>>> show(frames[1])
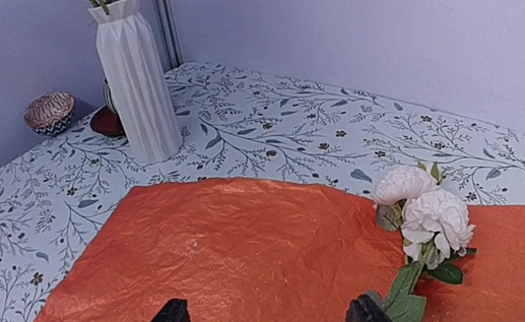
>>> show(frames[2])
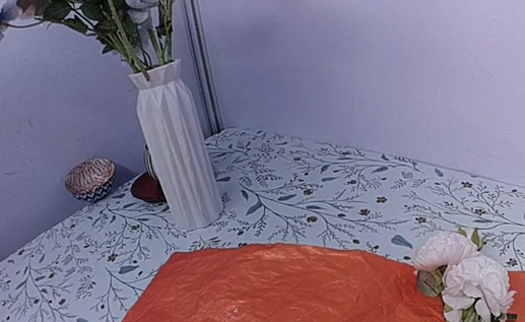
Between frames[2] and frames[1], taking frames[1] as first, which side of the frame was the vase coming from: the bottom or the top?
the top
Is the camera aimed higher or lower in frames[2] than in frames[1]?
higher
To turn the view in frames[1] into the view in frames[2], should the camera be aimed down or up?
up
